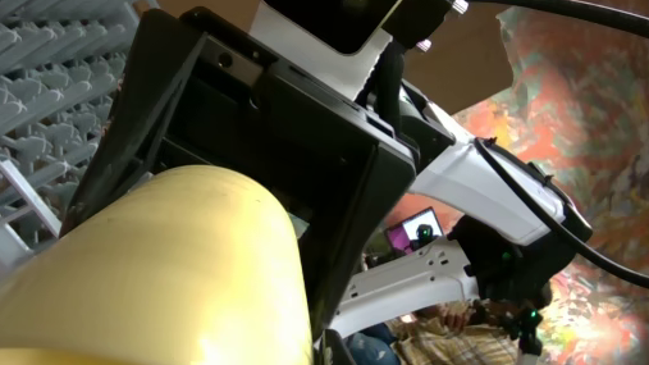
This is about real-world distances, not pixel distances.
The vector from the spot at pixel (x=460, y=137) to the spot at pixel (x=485, y=83) has a length of 64.6 cm.
Of the spot at pixel (x=485, y=83) and the spot at pixel (x=184, y=1), the one nearer the lens is the spot at pixel (x=184, y=1).
The spot at pixel (x=59, y=1) appears at a camera distance of 46.8 cm.
distance from the spot at pixel (x=184, y=1) to the spot at pixel (x=58, y=323) is roughly 78.2 cm
The distance separating the spot at pixel (x=544, y=146) and the spot at pixel (x=59, y=1) is roughly 243.9 cm.
